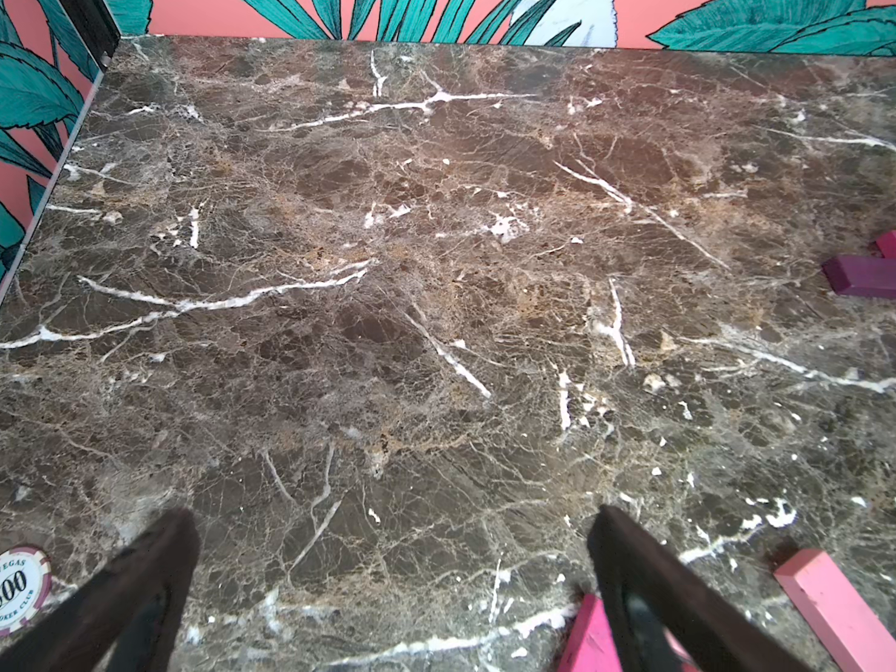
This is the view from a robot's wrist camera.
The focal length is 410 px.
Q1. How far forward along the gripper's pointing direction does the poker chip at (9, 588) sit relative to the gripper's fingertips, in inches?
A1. Still 2.9 inches.

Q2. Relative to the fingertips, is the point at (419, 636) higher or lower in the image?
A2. In the image, the point at (419, 636) appears lower than the fingertips.

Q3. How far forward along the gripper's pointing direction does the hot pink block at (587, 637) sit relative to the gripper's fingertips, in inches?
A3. Still 2.2 inches.

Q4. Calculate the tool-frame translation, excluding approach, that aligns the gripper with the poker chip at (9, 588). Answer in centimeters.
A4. To line the gripper up with the poker chip at (9, 588) in its own frame, it should move 21.6 centimeters to the left and 15.5 centimeters down.

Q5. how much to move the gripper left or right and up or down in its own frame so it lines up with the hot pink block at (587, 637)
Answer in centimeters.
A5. Shift 10.6 centimeters to the right and 16.5 centimeters down.

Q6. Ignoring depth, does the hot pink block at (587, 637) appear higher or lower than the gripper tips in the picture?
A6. In the picture, the hot pink block at (587, 637) appears lower than the gripper tips.

